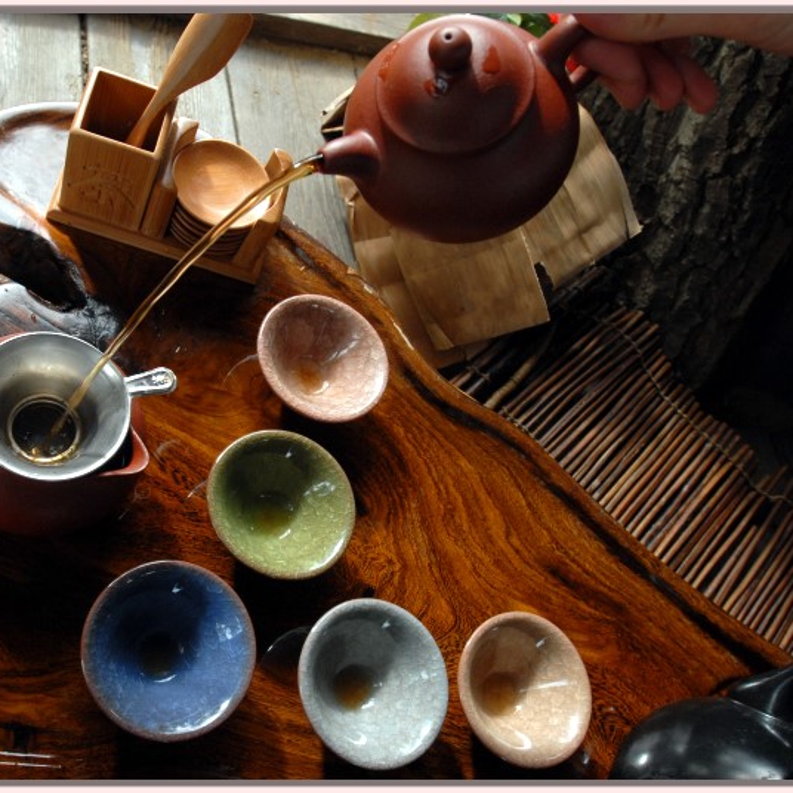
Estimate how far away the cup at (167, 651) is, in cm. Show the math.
Opposite edges: (167, 560), (167, 742)
Actual span ≈ 8.7 cm
Apparent span = 742 - 560 = 182 px
Focal length ≈ 820 px
Depth = focal length · actual span / apparent span = 820 · 8.7 / 182 = 39.2 cm
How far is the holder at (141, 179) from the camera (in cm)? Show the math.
Opposite edges: (66, 144), (285, 203)
Actual span ≈ 13.4 cm
Apparent span = √((285 - 66)² + (203 - 144)²) = 227 px
Depth = focal length · actual span / apparent span = 820 · 13.4 / 227 = 48.4 cm
